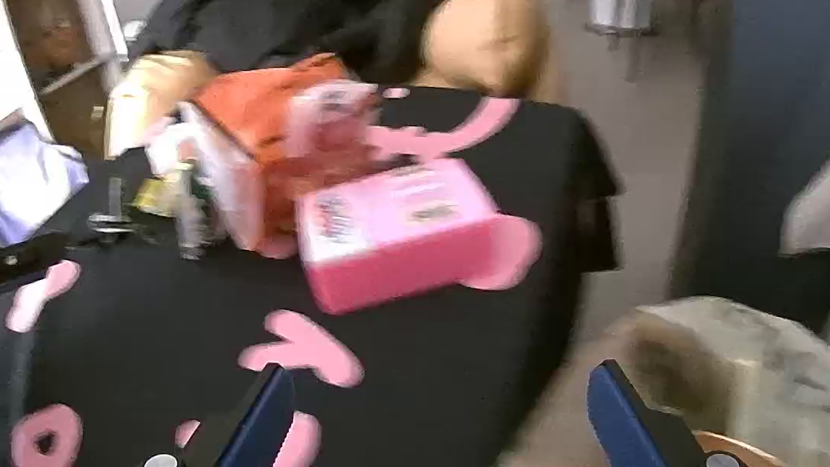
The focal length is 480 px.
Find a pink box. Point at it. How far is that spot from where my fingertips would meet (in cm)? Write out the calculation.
Where the fingertips would meet: pixel (443, 379), depth: about 12.9 cm
Pink box: pixel (403, 231), depth: about 26.2 cm
Ahead = object depth - fingertip depth = 26.2 - 12.9 = 13.3 cm
Right of the fingertips: about -2.1 cm
Down from the fingertips: about -4.5 cm
Straight-line distance = sqrt(ahead^2 + right^2 + down^2) = sqrt(13.3^2 + (-2.1)^2 + (-4.5)^2) = 14.2 cm
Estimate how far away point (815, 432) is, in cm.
16.8
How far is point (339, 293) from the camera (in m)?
0.268
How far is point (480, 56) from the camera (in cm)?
49.9
